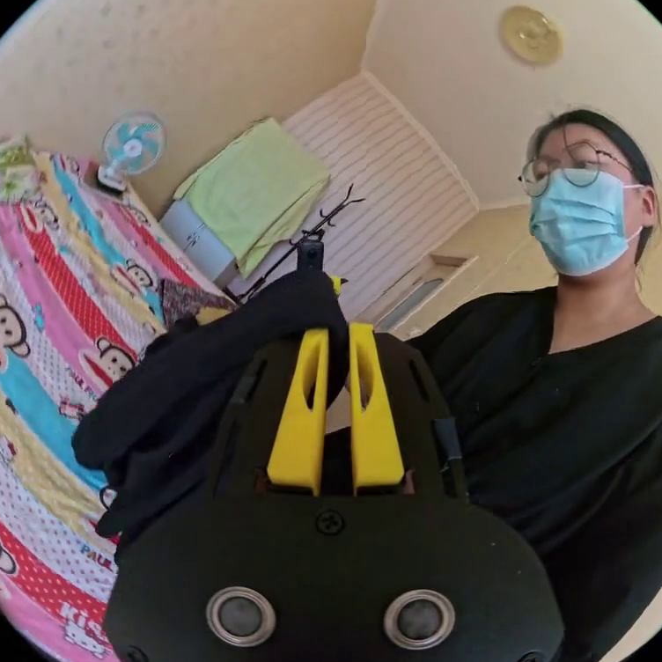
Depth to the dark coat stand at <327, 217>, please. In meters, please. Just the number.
2.12

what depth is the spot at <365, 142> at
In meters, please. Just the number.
2.00

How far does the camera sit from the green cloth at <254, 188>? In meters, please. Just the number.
1.82

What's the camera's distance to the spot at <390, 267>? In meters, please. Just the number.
2.45

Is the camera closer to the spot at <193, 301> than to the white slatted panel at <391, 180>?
Yes

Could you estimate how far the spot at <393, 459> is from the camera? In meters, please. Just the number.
0.06

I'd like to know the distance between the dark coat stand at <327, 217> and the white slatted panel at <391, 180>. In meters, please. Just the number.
0.77

